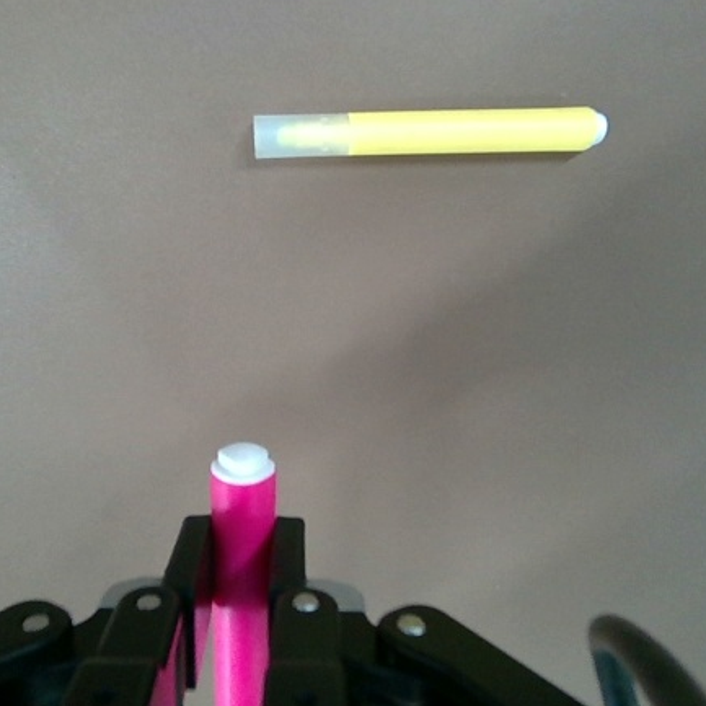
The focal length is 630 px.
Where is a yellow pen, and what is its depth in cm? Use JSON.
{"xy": [538, 129], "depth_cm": 23.7}
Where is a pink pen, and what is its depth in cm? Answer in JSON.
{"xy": [242, 470], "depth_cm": 14.3}
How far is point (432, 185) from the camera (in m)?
0.246
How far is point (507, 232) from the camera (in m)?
0.252
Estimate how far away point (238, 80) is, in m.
0.234
